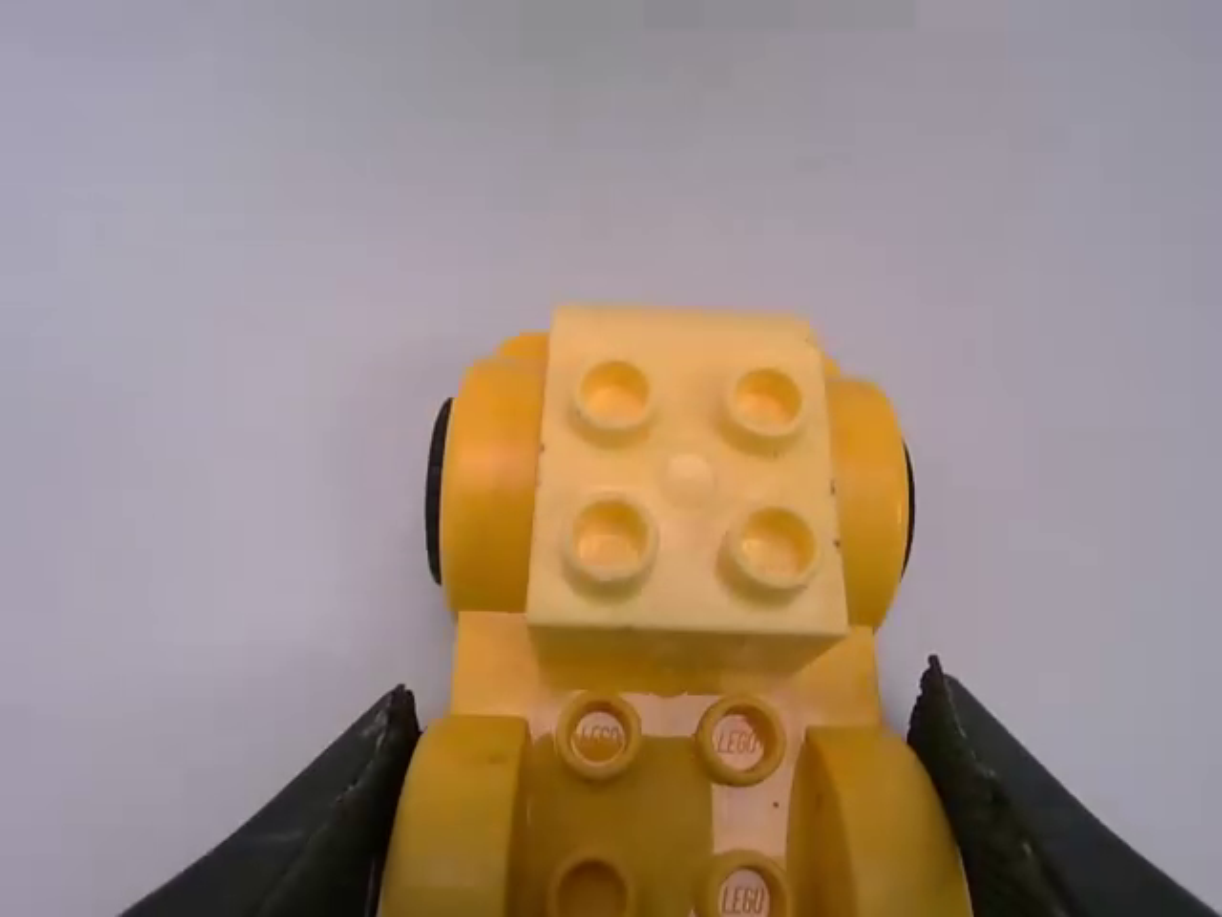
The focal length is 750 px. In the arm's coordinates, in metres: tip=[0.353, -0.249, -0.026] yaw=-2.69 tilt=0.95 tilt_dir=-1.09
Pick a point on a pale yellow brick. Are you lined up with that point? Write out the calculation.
Pale yellow brick: pixel (688, 480)
Spot straight below the gripper: (631, 736)
Error right in the picture ≈ 0.007 m
Error up in the picture ≈ 0.020 m
Picture right, in the arm's axes = (cos(yaw), sin(yaw)) = (cos(-2.69), sin(-2.69)) = (-0.900, -0.436)
Picture up, in the arm's axes = (-sin(yaw), cos(yaw)) = (0.436, -0.900)
Move = error right · picture right + error up · picture up = 0.007 · (-0.900, -0.436) + 0.020 · (0.436, -0.900) = (0.002, -0.021) m
New position = tip + move = (0.353, -0.249) + (0.002, -0.021) = (0.355, -0.270) m
Length of the move = √(0.002² + (-0.021)²) = 0.021 m
Lined up (within 0.02 m)? 0.021 ≥ 0.02, so no
